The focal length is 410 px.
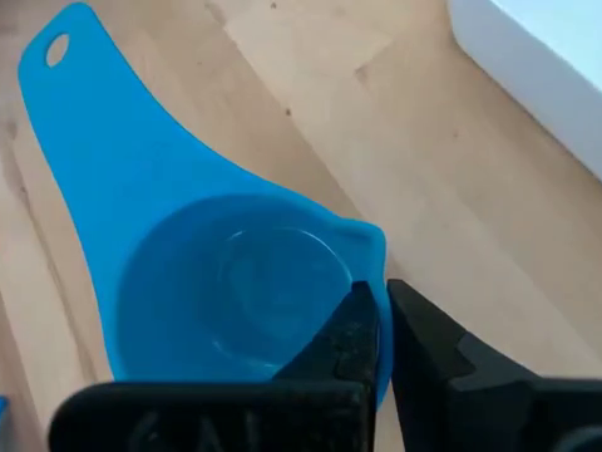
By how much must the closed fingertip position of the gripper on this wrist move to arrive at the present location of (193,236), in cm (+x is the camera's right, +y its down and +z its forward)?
(-5.1, -1.6, 1.6)

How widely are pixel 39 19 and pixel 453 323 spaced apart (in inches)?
16.51

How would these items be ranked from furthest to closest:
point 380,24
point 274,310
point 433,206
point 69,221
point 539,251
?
point 69,221 → point 380,24 → point 433,206 → point 539,251 → point 274,310

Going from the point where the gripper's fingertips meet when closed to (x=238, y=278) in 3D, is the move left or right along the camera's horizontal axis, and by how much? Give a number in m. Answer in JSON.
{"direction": "left", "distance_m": 0.040}

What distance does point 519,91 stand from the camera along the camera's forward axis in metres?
0.189

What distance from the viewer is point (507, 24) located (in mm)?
163

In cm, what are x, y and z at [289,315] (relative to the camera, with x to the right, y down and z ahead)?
(-0.3, 2.8, 12.9)

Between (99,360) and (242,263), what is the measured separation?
174 millimetres

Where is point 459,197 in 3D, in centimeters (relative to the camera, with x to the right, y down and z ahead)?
(8.2, -1.5, 20.4)

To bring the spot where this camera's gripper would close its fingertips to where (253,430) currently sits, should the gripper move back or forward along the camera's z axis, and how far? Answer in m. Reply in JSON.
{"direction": "back", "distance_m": 0.072}

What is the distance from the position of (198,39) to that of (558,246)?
0.262 metres

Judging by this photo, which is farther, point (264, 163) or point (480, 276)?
point (264, 163)

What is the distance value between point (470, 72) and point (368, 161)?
0.075 metres

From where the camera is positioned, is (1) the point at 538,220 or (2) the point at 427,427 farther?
(1) the point at 538,220

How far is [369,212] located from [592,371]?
4.99 inches

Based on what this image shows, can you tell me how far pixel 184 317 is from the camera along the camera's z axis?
12.8 centimetres

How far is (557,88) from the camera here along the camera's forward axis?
15.9 cm

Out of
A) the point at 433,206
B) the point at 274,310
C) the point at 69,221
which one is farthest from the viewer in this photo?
the point at 69,221

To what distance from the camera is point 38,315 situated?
0.279 meters

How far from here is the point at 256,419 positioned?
3.6 cm

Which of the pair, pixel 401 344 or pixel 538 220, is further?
pixel 538 220

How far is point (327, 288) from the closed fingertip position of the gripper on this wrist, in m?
0.021

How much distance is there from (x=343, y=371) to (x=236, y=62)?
0.256 metres

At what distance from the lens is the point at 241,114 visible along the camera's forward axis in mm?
263

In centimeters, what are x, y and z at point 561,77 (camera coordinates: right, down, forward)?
(10.3, -5.9, 15.2)

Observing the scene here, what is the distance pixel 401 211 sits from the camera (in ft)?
0.699

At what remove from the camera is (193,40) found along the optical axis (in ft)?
0.958
